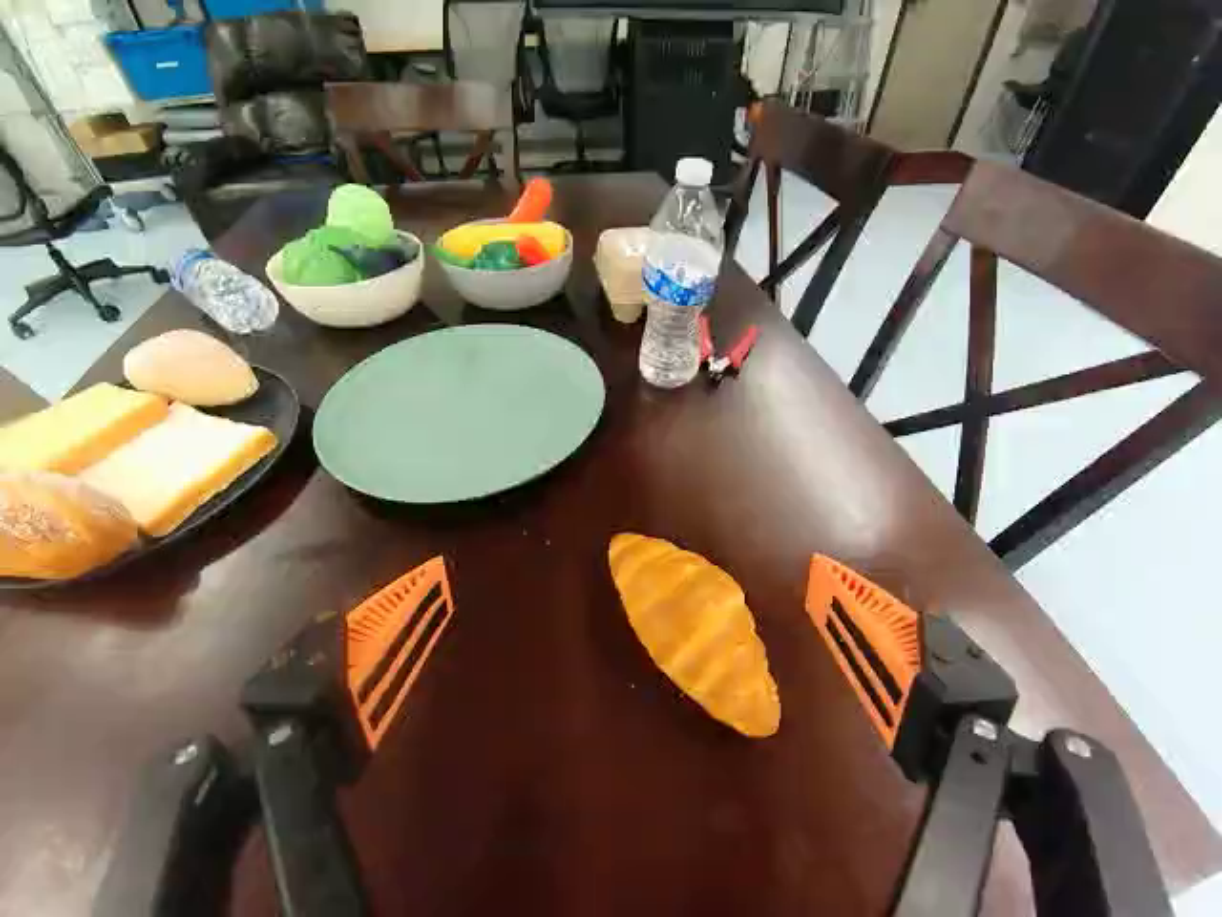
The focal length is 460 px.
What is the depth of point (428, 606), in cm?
16.3
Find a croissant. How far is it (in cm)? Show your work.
Location: (690, 616)
Edge pixels: (657, 539), (737, 731)
Apparent size = sqrt((737 - 657)**2 + (731 - 539)**2) = 208 px
True size ~ 11.5 cm
Distance = focal length * true size / apparent size = 460 * 11.5 / 208 = 25.4 cm
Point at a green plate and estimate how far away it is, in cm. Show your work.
Location: (464, 411)
Edge pixels: (316, 445), (601, 382)
Apparent size = sqrt((601 - 316)**2 + (445 - 382)**2) = 292 px
True size ~ 25.1 cm
Distance = focal length * true size / apparent size = 460 * 25.1 / 292 = 39.5 cm
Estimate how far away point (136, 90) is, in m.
2.353
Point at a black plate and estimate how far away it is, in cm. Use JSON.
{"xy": [273, 409], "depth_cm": 42.5}
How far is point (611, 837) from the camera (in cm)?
21.7
